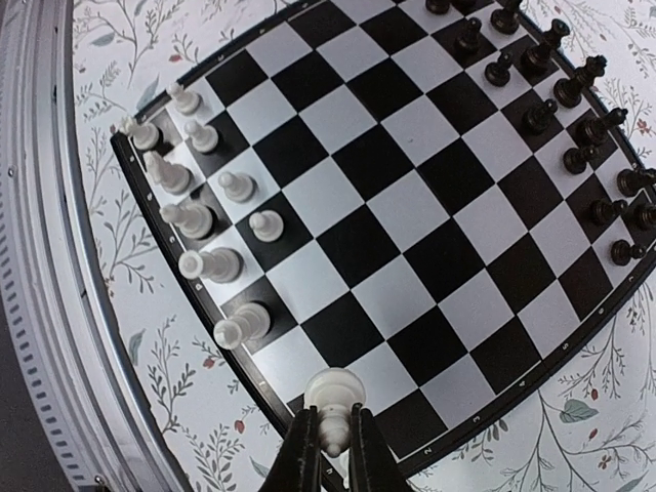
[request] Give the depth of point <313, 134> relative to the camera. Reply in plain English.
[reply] That's 0.182 m.
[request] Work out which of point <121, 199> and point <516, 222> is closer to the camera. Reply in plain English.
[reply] The nearer one is point <516, 222>.
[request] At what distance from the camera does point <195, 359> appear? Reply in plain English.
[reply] Its depth is about 0.196 m.
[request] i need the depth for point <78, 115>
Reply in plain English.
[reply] Roughly 0.222 m from the viewpoint.
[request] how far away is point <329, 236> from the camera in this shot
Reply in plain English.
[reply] Depth: 0.176 m.
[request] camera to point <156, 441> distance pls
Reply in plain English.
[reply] Approximately 0.194 m.
